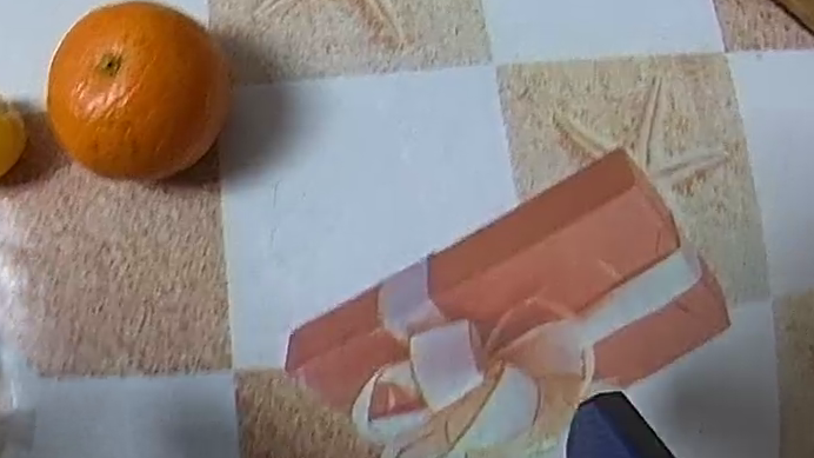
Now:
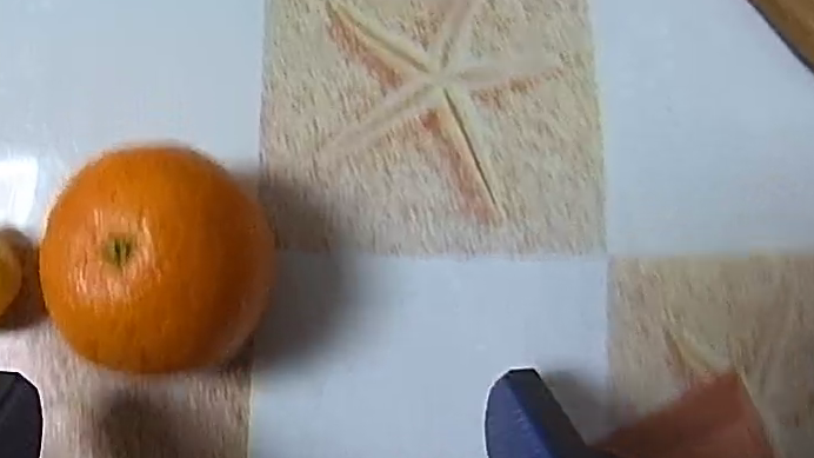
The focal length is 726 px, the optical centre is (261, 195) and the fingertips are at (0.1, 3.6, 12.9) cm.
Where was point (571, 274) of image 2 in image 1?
[466, 81]
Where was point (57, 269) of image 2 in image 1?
[63, 89]
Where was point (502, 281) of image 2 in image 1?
[412, 90]
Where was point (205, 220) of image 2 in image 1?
[175, 40]
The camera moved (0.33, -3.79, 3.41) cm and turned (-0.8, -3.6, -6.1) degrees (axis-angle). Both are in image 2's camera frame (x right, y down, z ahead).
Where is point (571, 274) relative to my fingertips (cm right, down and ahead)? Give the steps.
Same point in image 1: (466, 81)
Lens distortion: large, but it mostly cancels out here
Without the rotation = (466, 81) rotated by (0.8, 3.6, 6.1) degrees = (528, 94)
Shift in y = 94 - 274 = -180 px
Pixels from centre = 94 - 195 = -101 px
Depth = (focal length · move down - pixels from centre · move ahead) / shift = (726 · (-3.79) - (-101) · 3.41) / (-180) = (-2751.54 - (-344.41)) / (-180) = -2407.13 / (-180) = 13.4 cm
Right of the camera ≈ 6.1 cm
Down from the camera ≈ 1.6 cm
From the fingertips = (right, down, depth) - fingertips = (6.1, 1.6, 13.4) - (0.1, 3.6, 12.9) = (6.0, -2.0, 0.5) cm
Between the fingers? no
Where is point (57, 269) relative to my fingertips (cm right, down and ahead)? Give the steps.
Same point in image 1: (63, 89)
Lens distortion: small
Without the rotation = (63, 89) rotated by (0.8, 3.6, 6.1) degrees = (123, 62)
Shift in y = 62 - 269 = -207 px
Pixels from centre = 62 - 195 = -133 px
Depth = (focal length · move down - pixels from centre · move ahead) / shift = (726 · (-3.79) - (-133) · 3.41) / (-207) = (-2751.54 - (-453.53)) / (-207) = -2298.01 / (-207) = 11.1 cm
Right of the camera = (x - centre x) · depth / focal length = (57 - 261) · 11.1 / 726 = -3.1 cm
Down from the camera = (y - centre y) · depth / focal length = (269 - 195) · 11.1 / 726 = 1.1 cm
From the fingertips = (right, down, depth) - fingertips = (-3.1, 1.1, 11.1) - (0.1, 3.6, 12.9) = (-3.2, -2.5, -1.8) cm
Between the fingers? no
